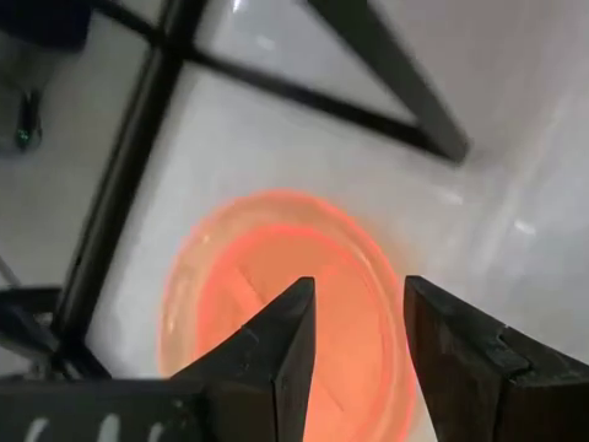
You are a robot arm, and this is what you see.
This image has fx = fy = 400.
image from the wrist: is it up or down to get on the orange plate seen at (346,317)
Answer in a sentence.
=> The gripper, to aim squarely at the orange plate seen at (346,317), must move in the image down.
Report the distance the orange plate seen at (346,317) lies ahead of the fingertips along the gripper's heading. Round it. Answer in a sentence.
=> The forward offset of the orange plate seen at (346,317) from the gripper's fingertips along the gripper's pointing direction is 0.08 meters.
